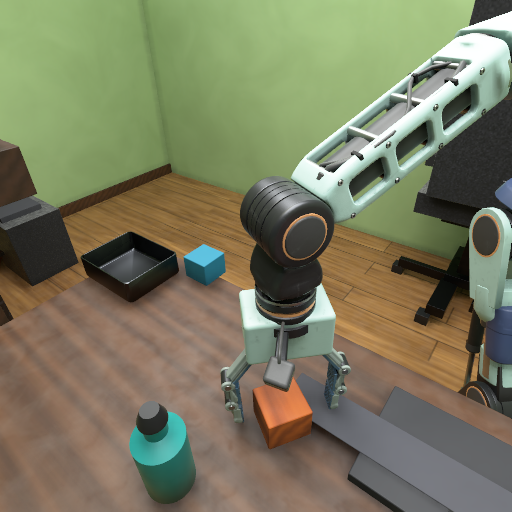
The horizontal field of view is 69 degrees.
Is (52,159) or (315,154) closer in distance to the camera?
(315,154)

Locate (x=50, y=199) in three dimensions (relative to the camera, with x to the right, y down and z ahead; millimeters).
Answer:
(-1397, -384, 2507)

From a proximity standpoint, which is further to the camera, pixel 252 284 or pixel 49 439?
pixel 252 284

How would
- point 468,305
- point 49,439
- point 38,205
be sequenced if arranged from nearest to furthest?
point 49,439 → point 468,305 → point 38,205

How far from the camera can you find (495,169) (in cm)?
124.6

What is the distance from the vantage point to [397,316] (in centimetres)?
170.8

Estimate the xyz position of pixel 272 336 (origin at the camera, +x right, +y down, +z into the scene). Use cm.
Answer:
(1.7, 8.2, 37.5)

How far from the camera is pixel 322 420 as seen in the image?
0.48 metres

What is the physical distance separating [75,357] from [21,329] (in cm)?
14.1

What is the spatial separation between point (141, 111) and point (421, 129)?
2892 millimetres

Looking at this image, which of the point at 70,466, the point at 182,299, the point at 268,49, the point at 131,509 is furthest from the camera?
the point at 268,49

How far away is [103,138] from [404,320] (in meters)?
2.33

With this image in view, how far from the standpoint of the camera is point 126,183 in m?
2.92

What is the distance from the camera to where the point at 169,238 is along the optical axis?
2.33 meters

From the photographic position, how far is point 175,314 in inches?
26.94

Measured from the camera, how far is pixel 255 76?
228.3 centimetres

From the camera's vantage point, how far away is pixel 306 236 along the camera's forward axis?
0.31 meters

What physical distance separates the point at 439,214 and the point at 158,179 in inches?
91.59

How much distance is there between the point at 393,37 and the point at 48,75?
198.3cm

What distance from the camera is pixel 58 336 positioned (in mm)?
647

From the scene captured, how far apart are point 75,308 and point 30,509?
351 mm

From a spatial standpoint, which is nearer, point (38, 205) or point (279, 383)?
point (279, 383)

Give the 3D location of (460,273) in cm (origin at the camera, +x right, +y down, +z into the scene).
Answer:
(96.1, 8.2, 173.2)
